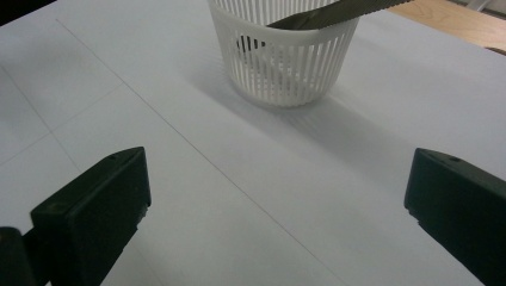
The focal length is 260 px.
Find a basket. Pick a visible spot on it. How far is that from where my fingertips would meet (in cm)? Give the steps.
Where the fingertips would meet: pixel (272, 157), depth ≈ 11.2 cm
Basket: pixel (283, 63), depth ≈ 21.0 cm
Forward = object depth - fingertip depth = 21.0 - 11.2 = 9.8 cm
Right of the fingertips ≈ 1.6 cm
Down from the fingertips ≈ -7.1 cm
Distance = √(forward² + right² + down²) = √(9.8² + 1.6² + (-7.1)²) = 12.2 cm
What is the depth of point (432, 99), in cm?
25.7
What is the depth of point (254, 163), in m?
0.236
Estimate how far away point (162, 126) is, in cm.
26.6
